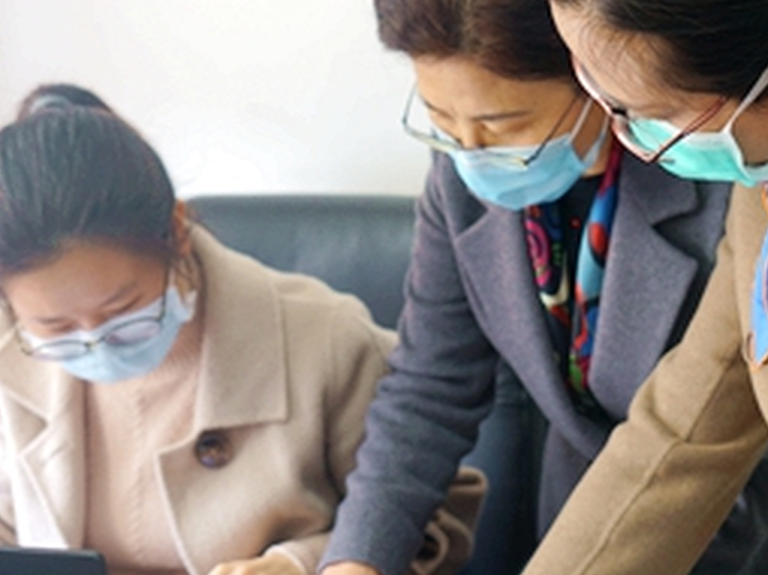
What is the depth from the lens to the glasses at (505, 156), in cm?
127.8
